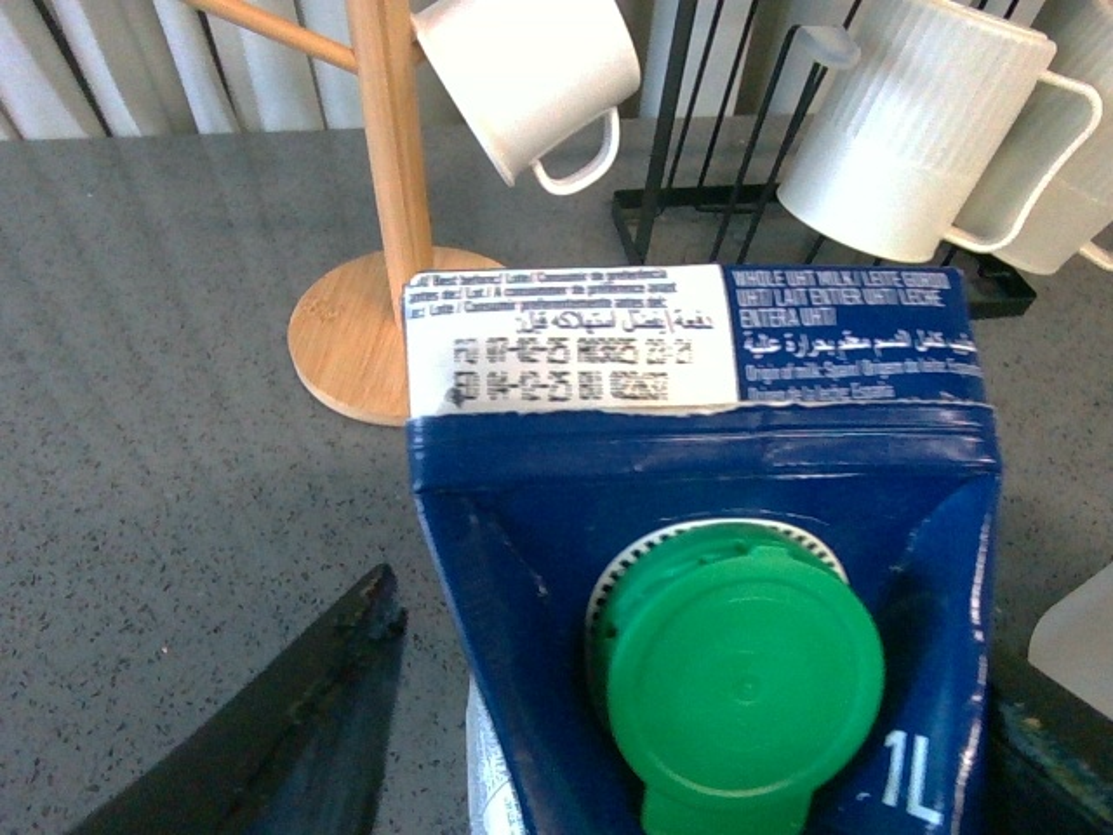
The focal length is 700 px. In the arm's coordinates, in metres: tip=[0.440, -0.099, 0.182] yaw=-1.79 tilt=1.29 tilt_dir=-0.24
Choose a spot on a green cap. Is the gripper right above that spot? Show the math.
Green cap: pixel (731, 668)
Going straight down, the gripper lands at: (617, 574)
Error right in the image ≈ 0.008 m
Error up in the image ≈ -0.025 m
Image right, in the arm's axes = (cos(yaw), sin(yaw)) = (cos(-1.79), sin(-1.79)) = (-0.217, -0.976)
Image up, in the arm's axes = (-sin(yaw), cos(yaw)) = (0.976, -0.217)
Move = error right × image right + error up × image up = 0.008 × (-0.217, -0.976) + (-0.025) × (0.976, -0.217) = (-0.026, -0.002) m
Goal = tip + move = (0.440, -0.099) + (-0.026, -0.002) = (0.414, -0.101) m
Distance to move = √((-0.026)² + (-0.002)²) = 0.026 m
Lined up (within 0.02 m)? 0.026 ≥ 0.02, so no
